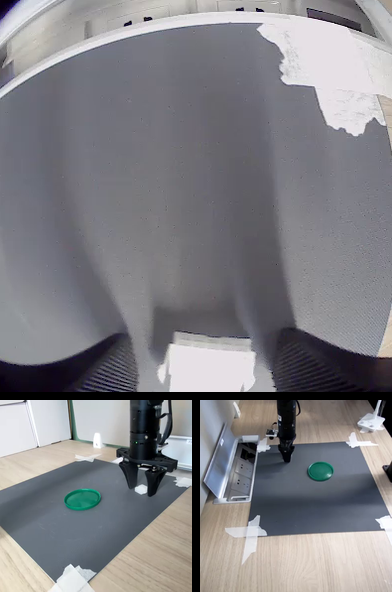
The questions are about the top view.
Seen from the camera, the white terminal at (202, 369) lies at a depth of 6.5 centimeters.
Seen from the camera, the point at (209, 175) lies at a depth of 7.8 centimeters.
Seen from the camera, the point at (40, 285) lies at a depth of 7.9 centimeters.
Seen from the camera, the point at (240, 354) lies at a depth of 6.5 centimeters.
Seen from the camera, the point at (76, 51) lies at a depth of 8.2 centimeters.
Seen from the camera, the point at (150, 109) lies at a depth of 8.0 centimeters.
